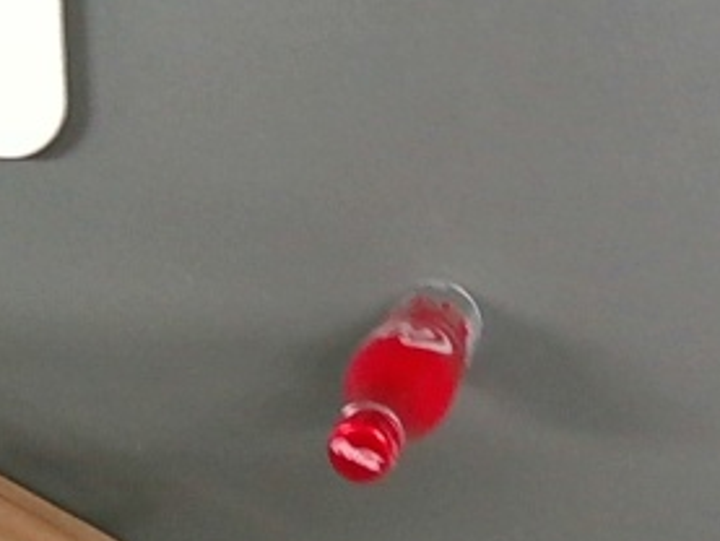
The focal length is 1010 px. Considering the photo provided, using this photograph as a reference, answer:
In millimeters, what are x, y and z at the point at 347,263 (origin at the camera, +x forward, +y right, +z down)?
(595, -6, -4)

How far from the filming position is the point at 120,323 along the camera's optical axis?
0.633 metres

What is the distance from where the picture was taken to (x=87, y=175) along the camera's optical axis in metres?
0.615

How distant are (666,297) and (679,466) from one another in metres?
0.107

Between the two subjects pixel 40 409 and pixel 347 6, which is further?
pixel 40 409

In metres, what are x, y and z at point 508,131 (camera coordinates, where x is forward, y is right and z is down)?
(0.557, 0.083, -0.078)

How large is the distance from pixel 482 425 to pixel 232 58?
0.256 m

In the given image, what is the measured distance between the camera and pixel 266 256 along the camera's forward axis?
0.604 m

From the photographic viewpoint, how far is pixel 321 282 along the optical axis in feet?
1.972

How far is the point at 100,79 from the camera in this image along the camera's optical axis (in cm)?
59.9

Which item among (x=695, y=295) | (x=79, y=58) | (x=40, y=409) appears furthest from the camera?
(x=40, y=409)

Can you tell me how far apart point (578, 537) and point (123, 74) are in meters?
0.382

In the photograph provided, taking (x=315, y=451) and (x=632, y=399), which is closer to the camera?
(x=632, y=399)

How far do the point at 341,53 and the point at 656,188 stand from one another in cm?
19.0

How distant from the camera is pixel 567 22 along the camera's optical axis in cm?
53.6

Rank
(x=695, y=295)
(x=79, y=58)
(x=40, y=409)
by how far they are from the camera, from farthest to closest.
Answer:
(x=40, y=409) > (x=79, y=58) > (x=695, y=295)

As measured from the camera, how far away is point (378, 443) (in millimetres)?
417

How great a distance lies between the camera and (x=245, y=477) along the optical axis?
0.642m

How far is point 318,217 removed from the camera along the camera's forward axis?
0.592 m

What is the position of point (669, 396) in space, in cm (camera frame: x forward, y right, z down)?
(57.3, 18.2, 7.5)

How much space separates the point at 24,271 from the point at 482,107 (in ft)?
0.951

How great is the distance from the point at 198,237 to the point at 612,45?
0.262 meters
